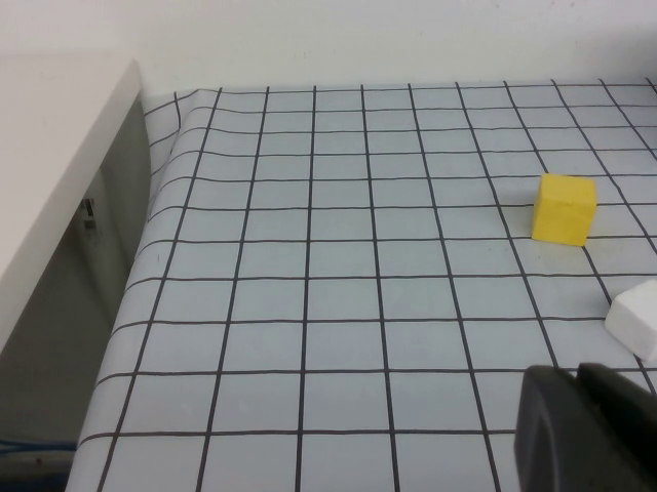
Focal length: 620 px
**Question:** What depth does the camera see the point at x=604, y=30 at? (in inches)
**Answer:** The camera is 26.2 inches from the point at x=604, y=30.

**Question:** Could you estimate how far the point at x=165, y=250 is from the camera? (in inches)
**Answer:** 18.5 inches.

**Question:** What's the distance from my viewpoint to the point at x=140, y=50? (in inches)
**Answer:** Looks like 26.7 inches.

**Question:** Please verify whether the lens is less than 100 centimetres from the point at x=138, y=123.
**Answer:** Yes

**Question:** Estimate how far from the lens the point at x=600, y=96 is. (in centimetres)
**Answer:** The point at x=600, y=96 sits about 66.9 centimetres away.

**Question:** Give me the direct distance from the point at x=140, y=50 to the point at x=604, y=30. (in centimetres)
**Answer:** roughly 49.4 centimetres

